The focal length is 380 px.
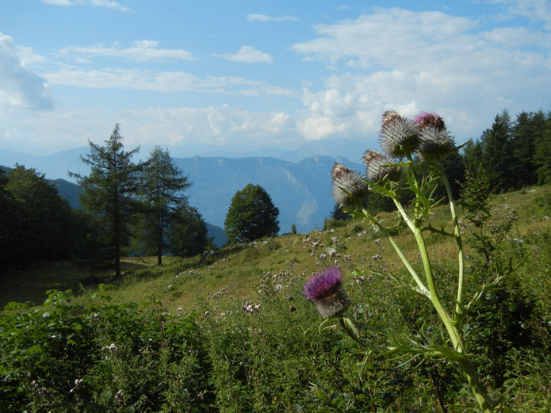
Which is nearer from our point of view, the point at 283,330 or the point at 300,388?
the point at 300,388

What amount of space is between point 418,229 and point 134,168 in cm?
3094

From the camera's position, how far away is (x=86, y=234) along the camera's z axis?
4331cm

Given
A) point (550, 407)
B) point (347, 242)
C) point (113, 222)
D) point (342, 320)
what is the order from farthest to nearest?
point (113, 222) > point (347, 242) > point (550, 407) > point (342, 320)

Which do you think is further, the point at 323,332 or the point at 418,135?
the point at 323,332

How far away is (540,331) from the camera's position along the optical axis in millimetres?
3379

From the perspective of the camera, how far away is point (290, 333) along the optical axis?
4.14m

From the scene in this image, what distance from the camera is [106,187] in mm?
28180

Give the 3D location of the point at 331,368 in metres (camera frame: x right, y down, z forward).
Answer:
(0.42, 1.21, 2.79)

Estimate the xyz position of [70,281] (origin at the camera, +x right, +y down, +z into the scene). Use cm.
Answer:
(-1476, 547, 2772)

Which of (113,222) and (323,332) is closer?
(323,332)

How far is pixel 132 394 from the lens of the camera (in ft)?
12.0

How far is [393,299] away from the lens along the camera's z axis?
3933 mm

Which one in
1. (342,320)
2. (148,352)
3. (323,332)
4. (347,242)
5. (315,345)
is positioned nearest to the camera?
(342,320)

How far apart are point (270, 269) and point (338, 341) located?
14.4 metres

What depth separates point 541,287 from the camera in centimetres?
395

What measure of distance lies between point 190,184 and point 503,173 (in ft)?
130

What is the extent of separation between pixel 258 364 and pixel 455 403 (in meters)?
1.79

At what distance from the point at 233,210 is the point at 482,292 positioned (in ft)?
162

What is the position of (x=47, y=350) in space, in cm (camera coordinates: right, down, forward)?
(-258, 164, 434)

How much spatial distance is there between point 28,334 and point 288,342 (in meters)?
3.04

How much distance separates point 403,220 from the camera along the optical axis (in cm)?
166

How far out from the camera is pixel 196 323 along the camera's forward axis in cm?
566
